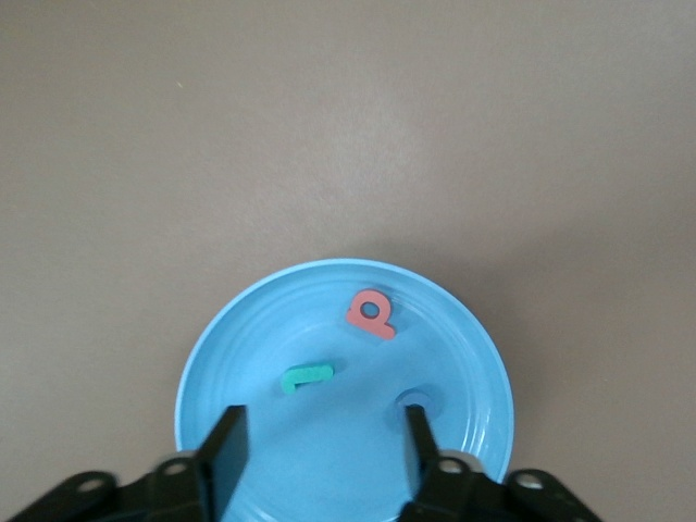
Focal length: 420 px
Suppose you drive the end effector forward by 5cm. Would you still come up short of the blue plate seen at [327, 439]? Reply YES or NO. YES
What up/down adjustment of the end effector, in its own frame, centers it on the blue plate seen at [327, 439]? Report lengths in cm. Down by 5.4cm
